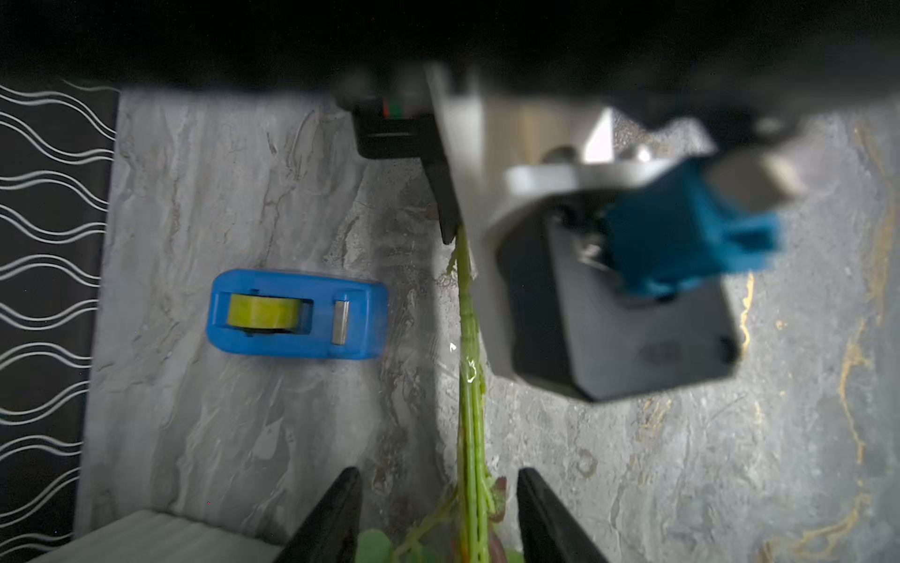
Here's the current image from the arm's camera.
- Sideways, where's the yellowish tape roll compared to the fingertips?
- 4.2 inches left to line up with the yellowish tape roll.
